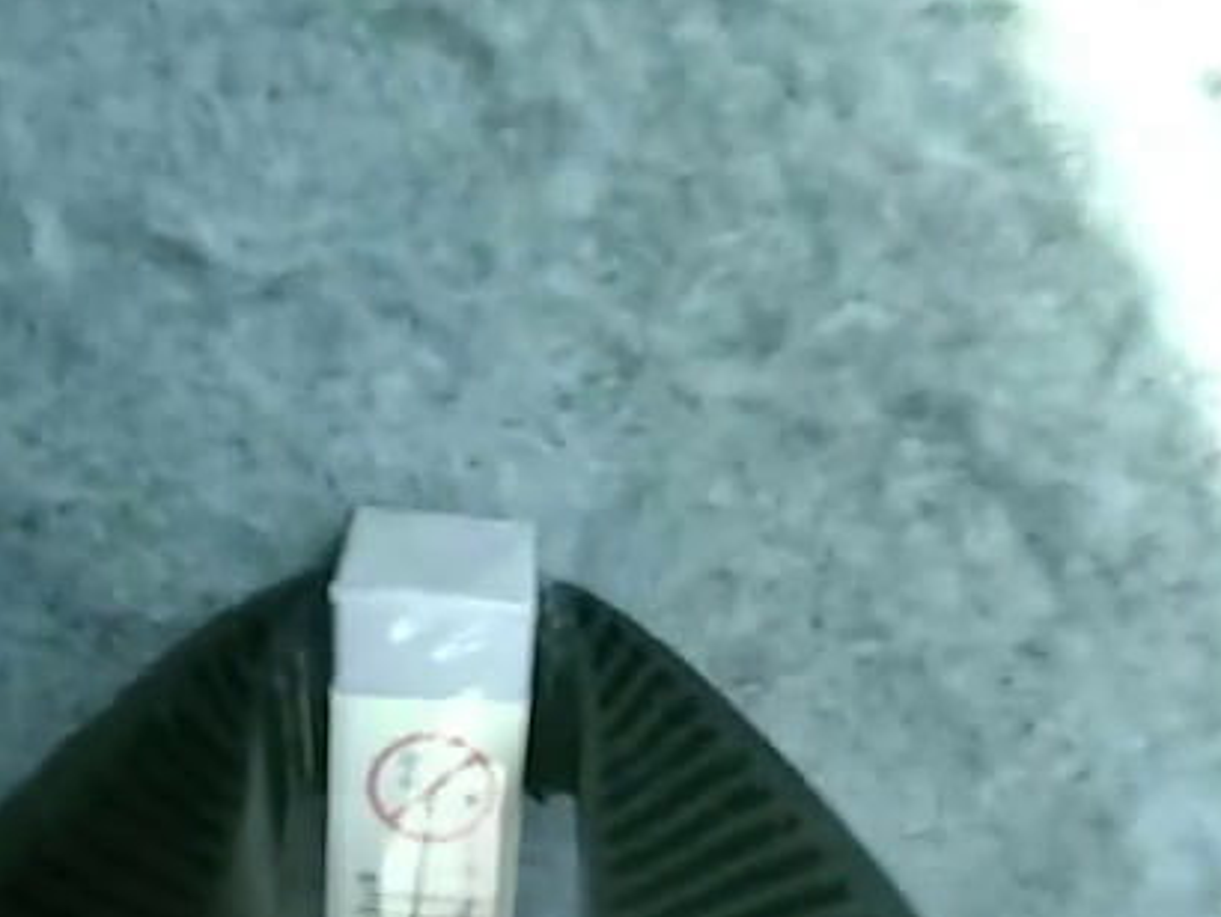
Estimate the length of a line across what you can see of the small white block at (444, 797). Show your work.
True span ≈ 1.5 cm
Edges: (329, 794), (520, 799)
Apparent span = sqrt((520 - 329)^2 + (799 - 794)^2) = 191 px
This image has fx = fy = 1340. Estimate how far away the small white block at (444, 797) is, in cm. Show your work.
Distance = focal length * true span / apparent span = 1340 * 1.5 / 191 = 10.5 cm
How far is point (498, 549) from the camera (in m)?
0.11
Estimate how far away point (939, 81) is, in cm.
10.6
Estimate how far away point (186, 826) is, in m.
0.09
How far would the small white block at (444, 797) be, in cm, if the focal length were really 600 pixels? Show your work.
Distance = focal length * true span / apparent span = 600 * 1.5 / 191 = 4.7 cm
